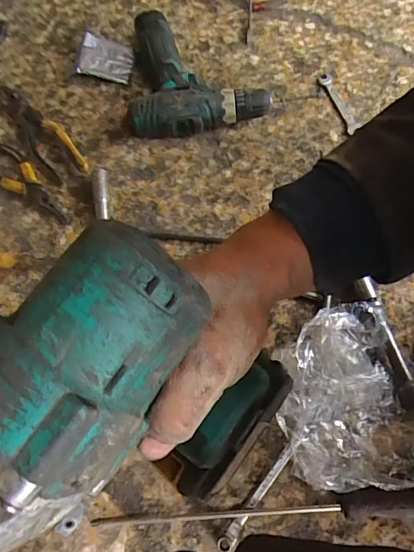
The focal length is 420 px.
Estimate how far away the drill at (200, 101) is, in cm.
59.3
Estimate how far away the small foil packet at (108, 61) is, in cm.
61.9
